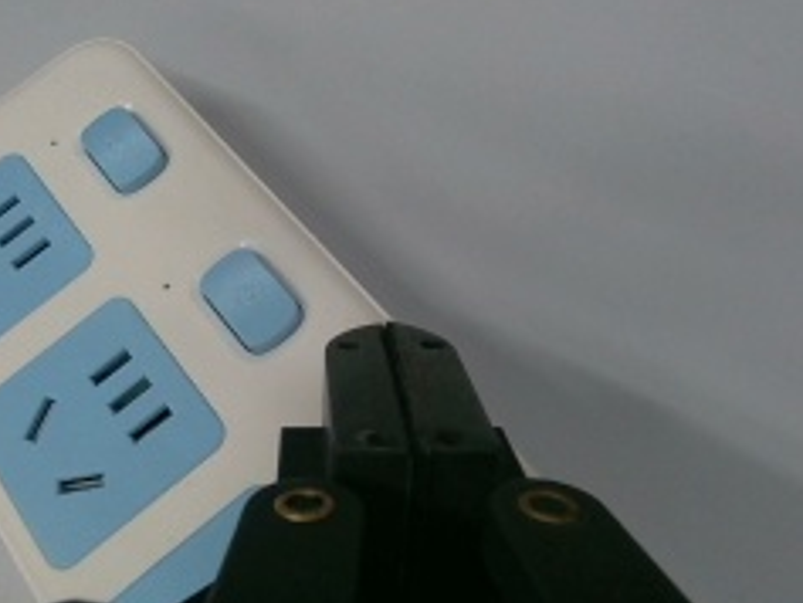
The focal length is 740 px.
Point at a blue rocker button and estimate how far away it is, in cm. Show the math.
Pixel: (245, 299)
Edge pixels: (226, 322), (283, 274)
Size in pixels = √((283 − 226)² + (322 − 274)²) = 75 px
Real size ≈ 1.2 cm
Depth = focal length × real size ÷ size in pixels = 740 × 1.2 ÷ 75 = 11.8 cm
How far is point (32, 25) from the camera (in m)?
0.196
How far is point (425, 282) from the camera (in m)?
0.149
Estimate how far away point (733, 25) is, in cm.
15.7
